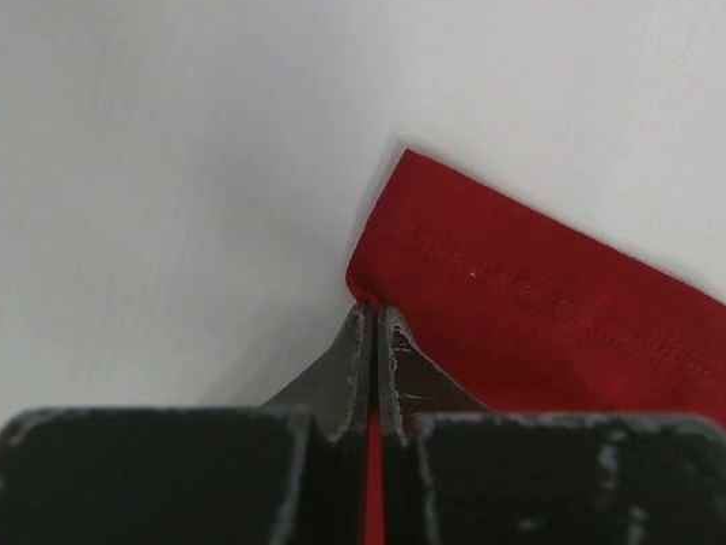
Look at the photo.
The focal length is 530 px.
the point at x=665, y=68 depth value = 13.5 cm
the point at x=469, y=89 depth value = 13.7 cm
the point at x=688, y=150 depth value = 13.8 cm
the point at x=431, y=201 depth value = 14.1 cm
